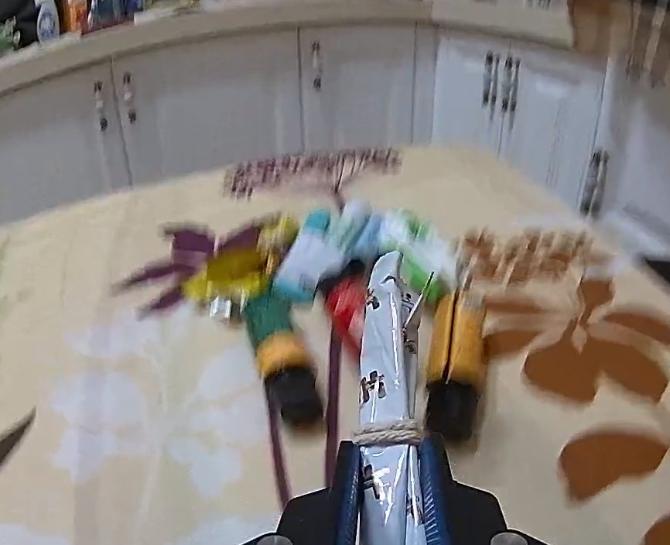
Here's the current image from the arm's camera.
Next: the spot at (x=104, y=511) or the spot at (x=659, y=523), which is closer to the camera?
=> The spot at (x=659, y=523)
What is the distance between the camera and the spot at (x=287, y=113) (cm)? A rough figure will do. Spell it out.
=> One hundred twelve centimetres
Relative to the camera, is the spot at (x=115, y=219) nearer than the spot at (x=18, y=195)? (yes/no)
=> Yes
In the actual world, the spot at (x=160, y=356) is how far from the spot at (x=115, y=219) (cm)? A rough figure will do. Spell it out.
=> Twenty-one centimetres
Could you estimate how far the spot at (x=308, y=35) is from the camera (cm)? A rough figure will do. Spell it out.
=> One hundred three centimetres
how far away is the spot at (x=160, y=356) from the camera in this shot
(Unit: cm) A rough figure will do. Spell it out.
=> Twenty-three centimetres
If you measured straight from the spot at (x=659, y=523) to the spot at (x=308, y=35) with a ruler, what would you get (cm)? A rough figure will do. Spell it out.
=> One hundred thirteen centimetres
